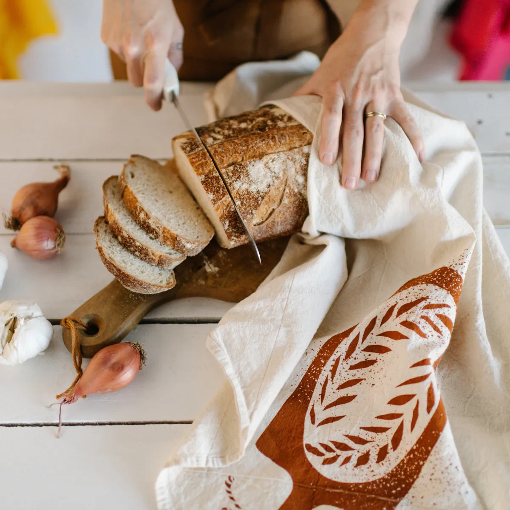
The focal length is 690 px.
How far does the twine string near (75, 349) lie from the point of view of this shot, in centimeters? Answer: Estimated at 58.0 centimeters.
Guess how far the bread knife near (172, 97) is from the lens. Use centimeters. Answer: Looks like 64.4 centimeters.
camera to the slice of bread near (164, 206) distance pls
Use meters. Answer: I'd estimate 0.637 meters.
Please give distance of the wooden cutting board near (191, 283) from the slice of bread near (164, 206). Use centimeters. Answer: They're about 7.5 centimeters apart.
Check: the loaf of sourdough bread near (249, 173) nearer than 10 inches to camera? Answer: No.
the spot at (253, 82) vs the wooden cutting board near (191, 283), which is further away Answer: The spot at (253, 82) sits farther back.
